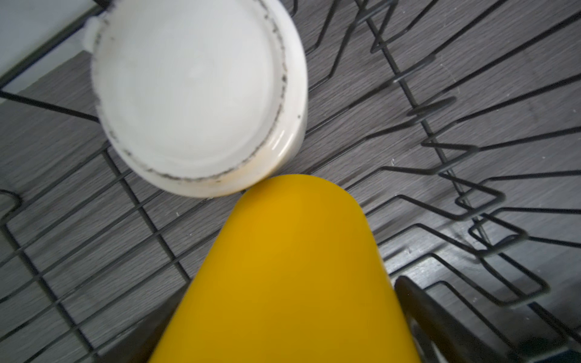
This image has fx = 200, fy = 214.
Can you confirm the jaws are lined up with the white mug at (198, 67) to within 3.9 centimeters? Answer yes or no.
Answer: No
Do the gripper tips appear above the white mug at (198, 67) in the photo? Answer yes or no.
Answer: No
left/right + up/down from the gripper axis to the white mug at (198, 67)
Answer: 31 millimeters to the left, 88 millimeters up
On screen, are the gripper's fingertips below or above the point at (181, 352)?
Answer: Above
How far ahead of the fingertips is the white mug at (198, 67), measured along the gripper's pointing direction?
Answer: 10 millimeters
